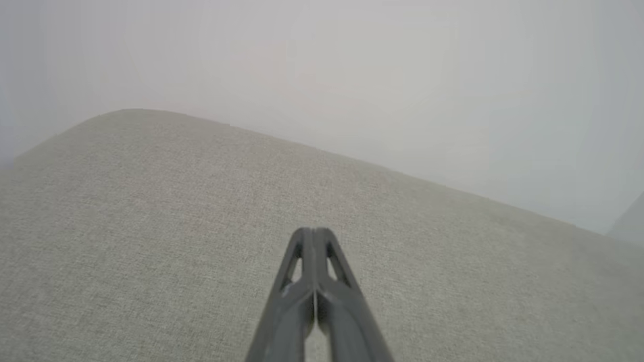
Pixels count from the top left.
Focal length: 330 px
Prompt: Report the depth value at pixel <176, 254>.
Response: Approx. 25.1 cm.

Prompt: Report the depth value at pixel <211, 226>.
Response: Approx. 28.6 cm.

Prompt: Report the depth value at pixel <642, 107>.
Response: Approx. 62.7 cm.

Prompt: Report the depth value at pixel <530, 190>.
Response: Approx. 72.8 cm.

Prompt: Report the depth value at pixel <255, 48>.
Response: Approx. 61.1 cm.

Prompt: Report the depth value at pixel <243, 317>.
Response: Approx. 22.3 cm.

